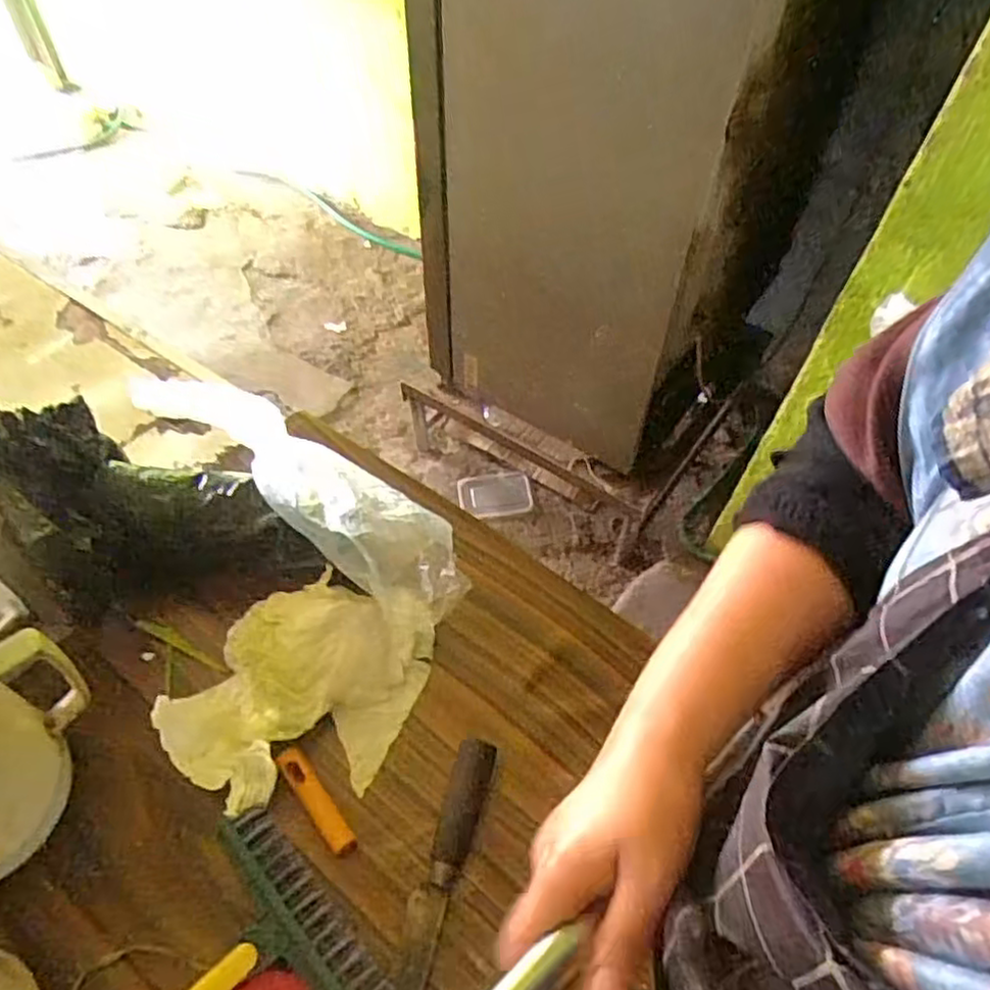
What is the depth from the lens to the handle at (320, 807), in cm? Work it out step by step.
Opposite edges: (283, 749), (348, 852)
True span parallel to the image plane ≈ 9.7 cm
Apparent span = √((348 − 283)² + (852 − 749)²) = 122 px
Focal length ≈ 720 px
Depth = focal length × true span / apparent span = 720 × 9.7 / 122 = 57.2 cm
